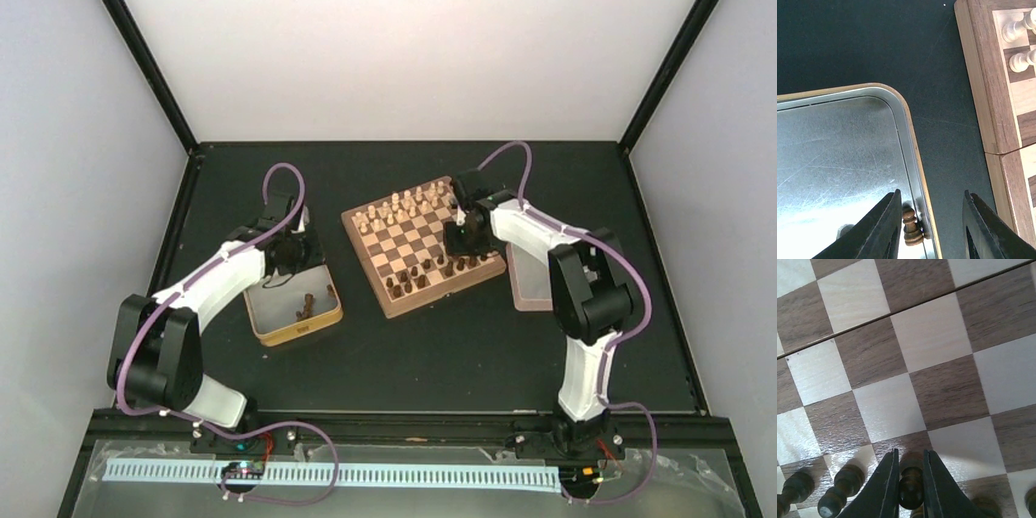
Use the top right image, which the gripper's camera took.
I'm aiming for the tin at (911, 129): left or right from here? Answer in JSON.
Answer:
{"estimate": "left"}
how far ahead along the gripper direction is the dark pawn at (911, 226)
(Unit: cm) Answer in JSON.
Answer:
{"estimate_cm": 4.7}
The gripper should point straight at the dark pawn at (911, 226). How far must it move in each in-plane direction? (Unit: cm) Answer in JSON. Use signs: + is left and down.
Answer:
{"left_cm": 1.8, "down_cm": 7.2}
Relative to the claw's center line in the wrist camera, how far up or down is the tin at (911, 129)? (Unit: cm) Answer in JSON. Use signs: + is down.
Answer:
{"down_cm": -1.8}
